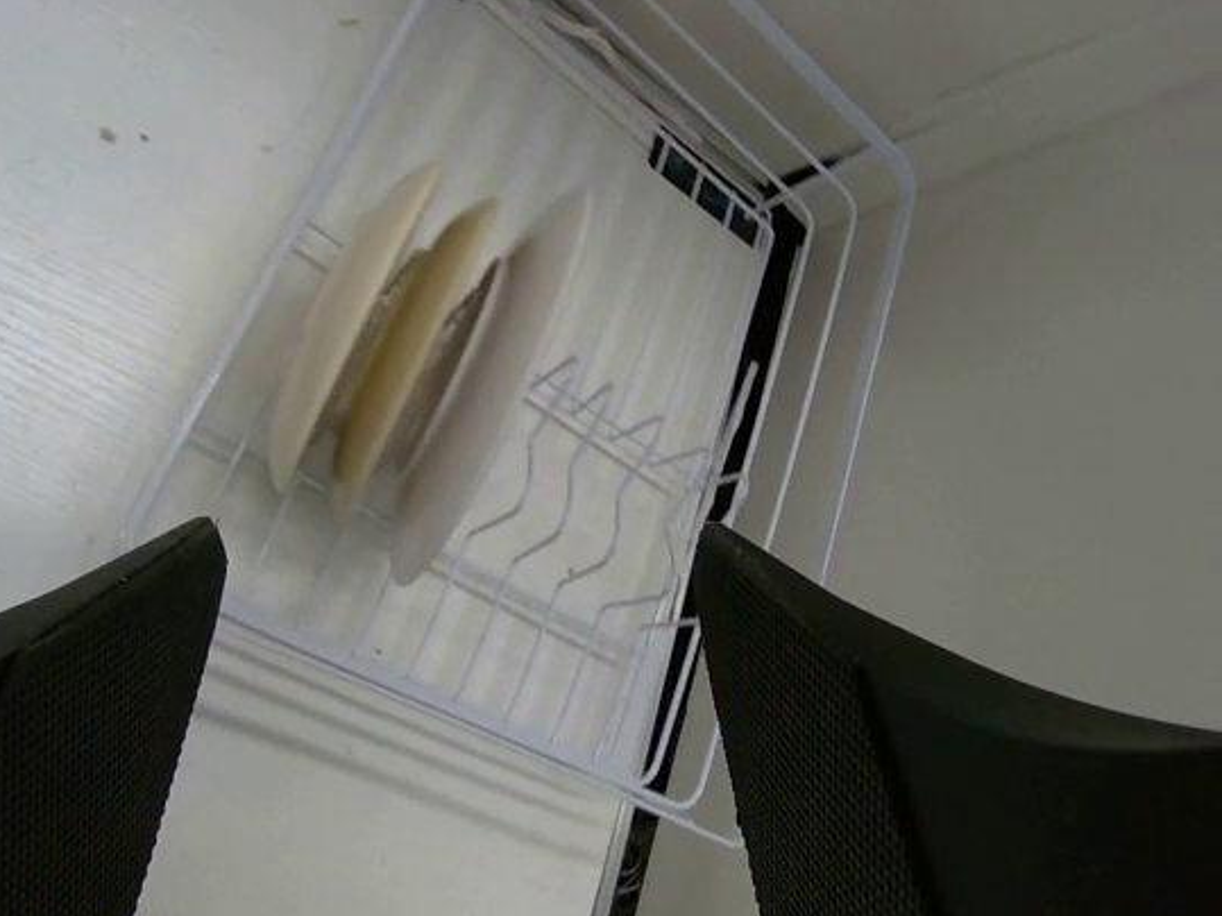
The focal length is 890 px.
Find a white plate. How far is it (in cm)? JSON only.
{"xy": [438, 490], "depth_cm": 31.5}
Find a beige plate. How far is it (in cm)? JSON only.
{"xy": [438, 286], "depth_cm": 31.3}
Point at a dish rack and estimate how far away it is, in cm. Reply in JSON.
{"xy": [545, 66], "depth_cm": 53.7}
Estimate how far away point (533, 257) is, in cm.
32.5
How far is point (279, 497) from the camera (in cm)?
42.0
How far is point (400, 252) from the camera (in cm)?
30.0
